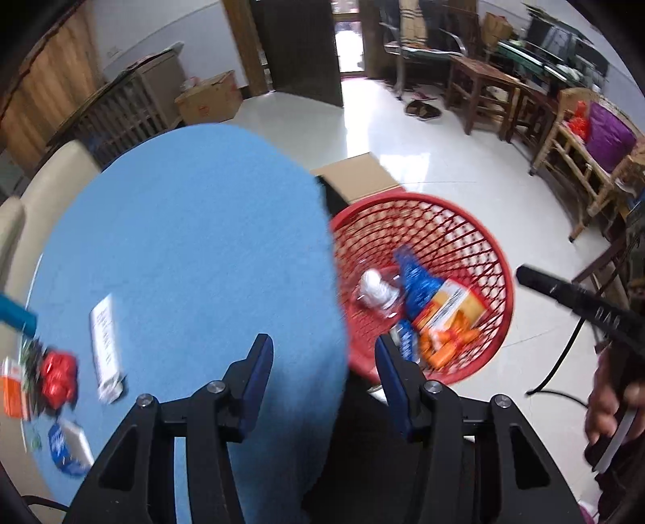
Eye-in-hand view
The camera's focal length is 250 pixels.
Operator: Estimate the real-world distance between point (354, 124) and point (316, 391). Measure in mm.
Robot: 1622
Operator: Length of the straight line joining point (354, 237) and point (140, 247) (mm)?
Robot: 295
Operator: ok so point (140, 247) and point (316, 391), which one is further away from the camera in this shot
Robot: point (140, 247)
